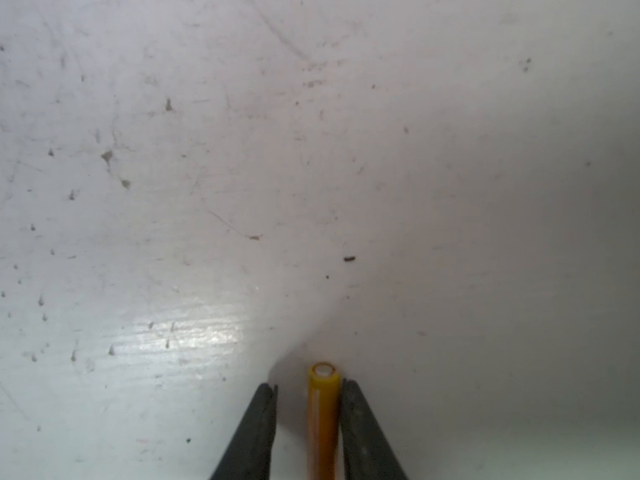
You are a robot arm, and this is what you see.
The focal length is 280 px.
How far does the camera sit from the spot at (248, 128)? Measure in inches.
The depth is 3.3 inches.
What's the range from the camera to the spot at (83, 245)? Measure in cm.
8.5 centimeters, roughly.
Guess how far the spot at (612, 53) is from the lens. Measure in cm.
About 8.4 centimeters from the camera.
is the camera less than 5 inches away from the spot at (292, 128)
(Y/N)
Y
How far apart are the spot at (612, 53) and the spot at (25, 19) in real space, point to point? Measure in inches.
roughly 6.7 inches
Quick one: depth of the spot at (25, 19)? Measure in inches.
It's about 3.1 inches away.
